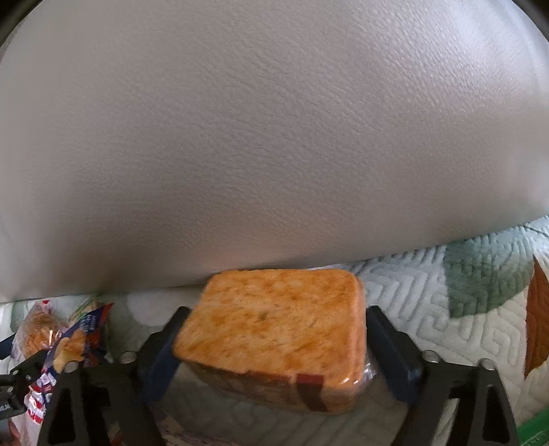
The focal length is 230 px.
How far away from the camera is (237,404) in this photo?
0.10 metres

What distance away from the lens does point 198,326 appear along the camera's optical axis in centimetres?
8.9

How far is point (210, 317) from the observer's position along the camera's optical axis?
0.09 m

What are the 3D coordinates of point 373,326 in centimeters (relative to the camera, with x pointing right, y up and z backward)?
(4.6, -4.7, -9.1)

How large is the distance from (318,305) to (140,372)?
75mm

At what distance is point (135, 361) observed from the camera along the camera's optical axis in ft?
0.20

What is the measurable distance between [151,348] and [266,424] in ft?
0.23

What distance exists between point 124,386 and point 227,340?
46mm

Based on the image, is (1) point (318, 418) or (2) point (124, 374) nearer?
(2) point (124, 374)

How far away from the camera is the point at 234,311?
0.09 m

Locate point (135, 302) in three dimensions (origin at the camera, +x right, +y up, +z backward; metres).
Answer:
(-0.122, -0.067, -0.165)

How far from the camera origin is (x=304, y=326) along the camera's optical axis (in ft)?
0.27

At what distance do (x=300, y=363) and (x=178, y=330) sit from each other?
0.188 feet

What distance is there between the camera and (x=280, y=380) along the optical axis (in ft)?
0.22

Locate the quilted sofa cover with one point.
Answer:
[458, 310]

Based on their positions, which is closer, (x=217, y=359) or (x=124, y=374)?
(x=124, y=374)

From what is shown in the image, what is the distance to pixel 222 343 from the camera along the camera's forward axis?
0.263ft

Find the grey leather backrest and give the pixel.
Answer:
[273, 133]
